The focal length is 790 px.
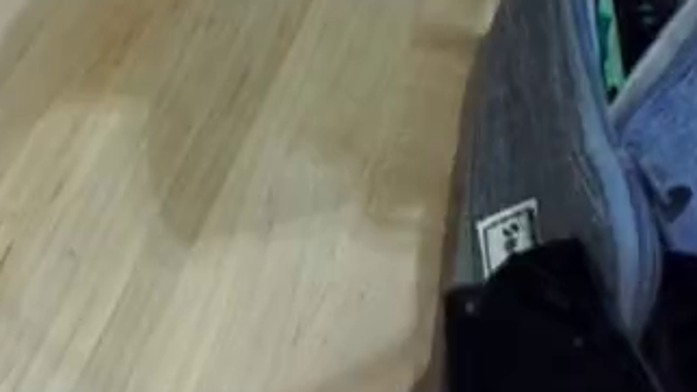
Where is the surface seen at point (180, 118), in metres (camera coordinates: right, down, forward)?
(-0.062, -0.029, 0.302)

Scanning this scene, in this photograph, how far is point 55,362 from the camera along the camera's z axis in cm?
25.2

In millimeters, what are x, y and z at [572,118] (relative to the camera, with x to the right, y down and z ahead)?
(56, -20, 193)

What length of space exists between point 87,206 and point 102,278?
0.028 m

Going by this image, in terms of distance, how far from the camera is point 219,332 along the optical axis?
10.22 inches

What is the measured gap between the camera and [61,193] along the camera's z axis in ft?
0.928

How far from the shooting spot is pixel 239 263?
0.273 m

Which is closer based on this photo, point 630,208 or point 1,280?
point 630,208

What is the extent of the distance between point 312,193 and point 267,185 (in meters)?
0.017

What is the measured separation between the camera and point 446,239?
0.282m

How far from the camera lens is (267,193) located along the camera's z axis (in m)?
0.287

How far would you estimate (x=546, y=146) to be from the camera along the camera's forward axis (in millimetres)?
200

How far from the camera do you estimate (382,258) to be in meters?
0.276

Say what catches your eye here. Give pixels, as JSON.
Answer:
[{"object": "pens", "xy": [611, 53]}]

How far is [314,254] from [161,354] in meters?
0.059

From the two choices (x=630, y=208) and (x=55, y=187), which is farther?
(x=55, y=187)

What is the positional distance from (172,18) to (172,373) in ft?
0.484
